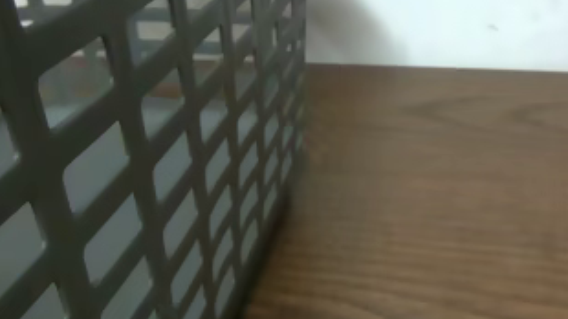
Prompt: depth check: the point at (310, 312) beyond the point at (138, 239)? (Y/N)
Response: Y

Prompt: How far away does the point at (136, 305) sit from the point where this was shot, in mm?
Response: I'd estimate 193 mm.

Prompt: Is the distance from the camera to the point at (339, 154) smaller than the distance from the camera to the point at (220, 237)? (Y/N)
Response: N

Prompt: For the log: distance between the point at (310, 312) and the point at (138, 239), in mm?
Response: Best guess: 167 mm.

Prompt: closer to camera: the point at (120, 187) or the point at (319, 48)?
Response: Looks like the point at (120, 187).

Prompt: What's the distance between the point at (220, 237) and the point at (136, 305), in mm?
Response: Somewhere around 77 mm.

